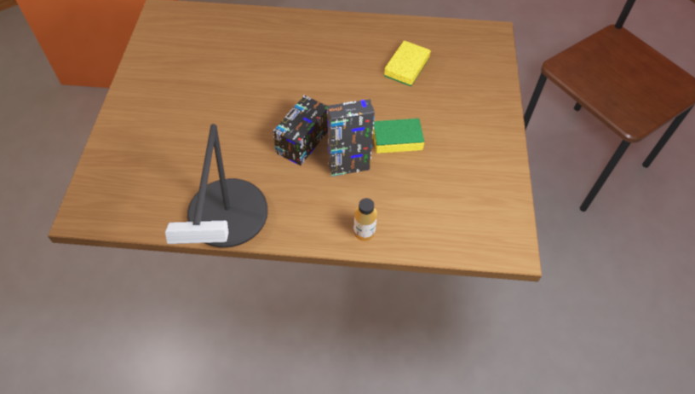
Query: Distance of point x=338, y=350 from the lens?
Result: 6.6 ft
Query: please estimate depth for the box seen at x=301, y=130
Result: 4.1 ft
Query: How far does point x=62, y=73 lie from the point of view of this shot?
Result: 8.5 ft
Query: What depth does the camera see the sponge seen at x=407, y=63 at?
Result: 4.7 ft
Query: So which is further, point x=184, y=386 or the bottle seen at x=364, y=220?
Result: point x=184, y=386
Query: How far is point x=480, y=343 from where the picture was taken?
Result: 6.6 ft
